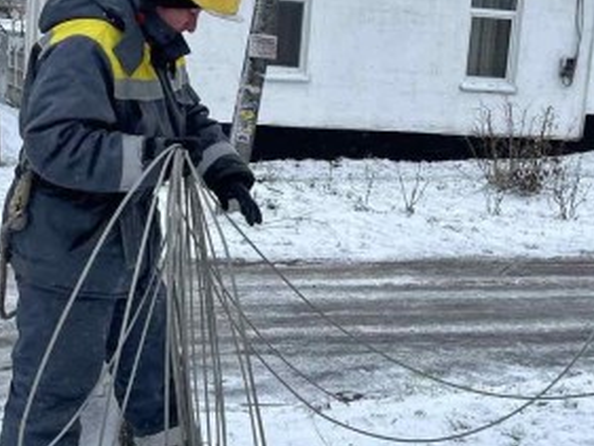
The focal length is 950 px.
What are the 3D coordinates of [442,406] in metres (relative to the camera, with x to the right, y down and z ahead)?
(0.67, 0.85, 4.44)

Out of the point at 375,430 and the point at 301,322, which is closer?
the point at 375,430

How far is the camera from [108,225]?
269 centimetres

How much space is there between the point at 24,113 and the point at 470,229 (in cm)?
767

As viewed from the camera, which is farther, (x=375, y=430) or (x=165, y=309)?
(x=375, y=430)

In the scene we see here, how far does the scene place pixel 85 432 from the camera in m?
3.71

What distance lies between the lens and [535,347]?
19.6ft

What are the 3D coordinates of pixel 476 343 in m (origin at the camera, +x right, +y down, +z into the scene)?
(1.13, 0.76, 6.06)

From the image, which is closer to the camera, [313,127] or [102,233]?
[102,233]

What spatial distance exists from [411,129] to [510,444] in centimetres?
1145

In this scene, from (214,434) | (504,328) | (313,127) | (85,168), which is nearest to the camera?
(85,168)

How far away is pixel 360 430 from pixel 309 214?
6.28m

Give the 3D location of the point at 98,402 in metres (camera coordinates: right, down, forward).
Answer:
(-0.77, 0.70, 3.68)

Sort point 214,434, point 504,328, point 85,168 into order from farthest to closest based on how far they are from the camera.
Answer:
point 504,328 → point 214,434 → point 85,168

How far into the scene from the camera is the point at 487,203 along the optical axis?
11.0 metres

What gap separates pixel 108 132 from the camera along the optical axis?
2675mm

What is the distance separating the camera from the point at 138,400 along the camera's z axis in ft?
10.2

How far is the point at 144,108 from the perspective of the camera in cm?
288

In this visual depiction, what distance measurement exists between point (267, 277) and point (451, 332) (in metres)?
2.02

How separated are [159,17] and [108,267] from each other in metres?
0.76

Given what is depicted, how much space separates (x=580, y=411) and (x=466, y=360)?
128cm

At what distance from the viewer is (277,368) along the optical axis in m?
5.36

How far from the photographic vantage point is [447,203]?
439 inches
